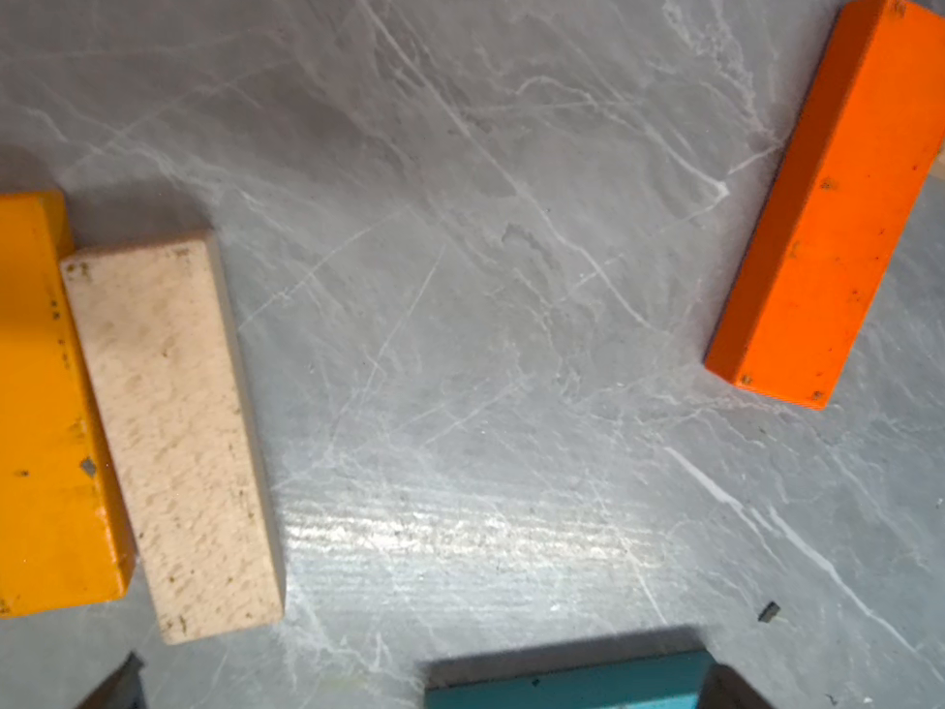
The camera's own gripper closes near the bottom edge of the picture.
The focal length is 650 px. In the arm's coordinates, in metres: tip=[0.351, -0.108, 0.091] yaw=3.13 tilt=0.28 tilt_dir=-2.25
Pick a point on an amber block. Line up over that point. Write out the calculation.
Amber block: pixel (6, 407)
Going straight down, the gripper lands at: (375, 467)
Gap right in the picture ≈ -0.077 m
Gap up in the picture ≈ 0.025 m
Picture right, in the arm's axes = (cos(yaw), sin(yaw)) = (cos(3.13), sin(3.13)) = (-1.000, 0.012)
Picture up, in the arm's axes = (-sin(yaw), cos(yaw)) = (-0.012, -1.000)
Move = gap right × picture right + gap up × picture up = -0.077 × (-1.000, 0.012) + 0.025 × (-0.012, -1.000) = (0.077, -0.026) m
Goal = tip + move = (0.351, -0.108) + (0.077, -0.026) = (0.428, -0.134) m
Distance to move = √(0.077² + (-0.026)²) = 0.081 m
Lined up before the move (within 0.02 m)? 0.081 ≥ 0.02, so no
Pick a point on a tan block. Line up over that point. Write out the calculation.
Tan block: pixel (172, 438)
Going straight down, the gripper lands at: (375, 467)
Gap right in the picture ≈ -0.045 m
Gap up in the picture ≈ 0.016 m
Picture right, in the arm's axes = (cos(yaw), sin(yaw)) = (cos(3.13), sin(3.13)) = (-1.000, 0.012)
Picture up, in the arm's axes = (-sin(yaw), cos(yaw)) = (-0.012, -1.000)
Move = gap right × picture right + gap up × picture up = -0.045 × (-1.000, 0.012) + 0.016 × (-0.012, -1.000) = (0.045, -0.017) m
Goal = tip + move = (0.351, -0.108) + (0.045, -0.017) = (0.396, -0.125) m
Distance to move = √(0.045² + (-0.017)²) = 0.048 m
Lined up before the move (within 0.02 m)? 0.048 ≥ 0.02, so no
